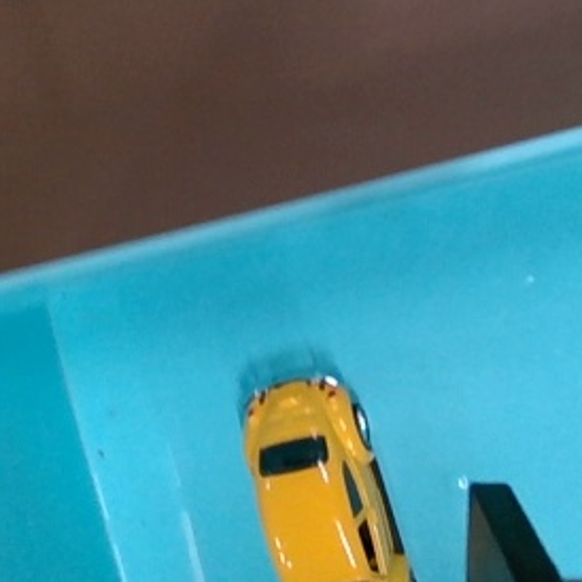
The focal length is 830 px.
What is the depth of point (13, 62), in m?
0.343
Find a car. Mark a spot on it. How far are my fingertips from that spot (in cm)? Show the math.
Where the fingertips would meet: pixel (233, 500), depth ≈ 16.4 cm
Car: pixel (336, 512), depth ≈ 29.3 cm
Forward = object depth − fingertip depth = 29.3 − 16.4 = 12.9 cm
Right of the fingertips ≈ 2.8 cm
Down from the fingertips ≈ 5.2 cm
Total distance = √(forward² + right² + down²) = √(12.9² + 2.8² + 5.2²) = 14.2 cm
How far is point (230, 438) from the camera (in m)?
0.333
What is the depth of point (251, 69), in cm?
32.0
